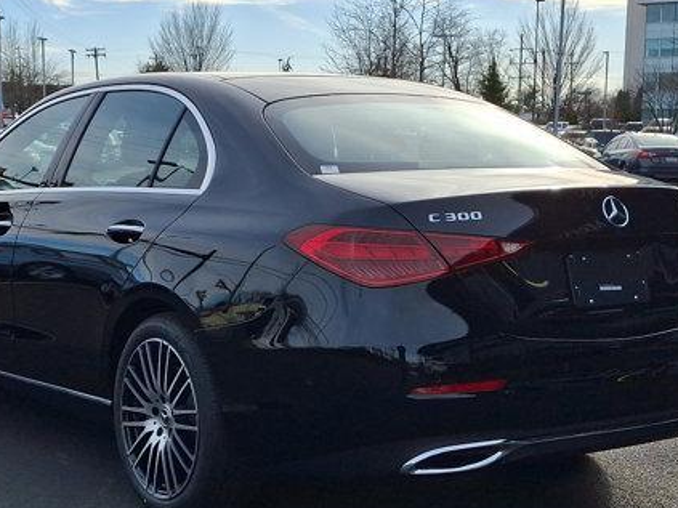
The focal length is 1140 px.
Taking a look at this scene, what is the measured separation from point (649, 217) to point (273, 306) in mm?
1301

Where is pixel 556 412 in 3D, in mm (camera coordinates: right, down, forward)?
(674, 491, 3543)

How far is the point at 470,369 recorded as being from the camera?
3.43 metres

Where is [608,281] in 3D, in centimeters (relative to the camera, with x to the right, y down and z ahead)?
(87, 9, 371)

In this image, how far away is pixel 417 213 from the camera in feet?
11.6

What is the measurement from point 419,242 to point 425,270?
0.09m

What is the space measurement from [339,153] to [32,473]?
191cm

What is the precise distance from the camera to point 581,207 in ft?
12.2

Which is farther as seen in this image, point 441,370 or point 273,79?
point 273,79

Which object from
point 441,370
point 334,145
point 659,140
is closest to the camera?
point 441,370

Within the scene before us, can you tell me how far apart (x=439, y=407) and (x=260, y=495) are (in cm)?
128

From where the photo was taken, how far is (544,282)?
3.59 meters

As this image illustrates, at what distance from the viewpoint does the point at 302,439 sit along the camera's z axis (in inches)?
141

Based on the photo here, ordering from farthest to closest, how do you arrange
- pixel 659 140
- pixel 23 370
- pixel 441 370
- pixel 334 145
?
pixel 659 140 → pixel 23 370 → pixel 334 145 → pixel 441 370

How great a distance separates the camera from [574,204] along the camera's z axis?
3703mm

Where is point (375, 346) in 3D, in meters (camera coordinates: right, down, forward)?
(0.11, 0.28, 3.42)

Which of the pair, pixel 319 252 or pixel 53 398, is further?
pixel 53 398

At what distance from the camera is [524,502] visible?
4.40 meters

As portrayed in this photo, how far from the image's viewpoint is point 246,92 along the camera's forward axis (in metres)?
4.41

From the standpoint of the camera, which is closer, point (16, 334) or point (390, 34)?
point (16, 334)

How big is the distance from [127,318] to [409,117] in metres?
1.36

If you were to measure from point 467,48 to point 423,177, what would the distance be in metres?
30.2

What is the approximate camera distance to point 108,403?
4.44 metres
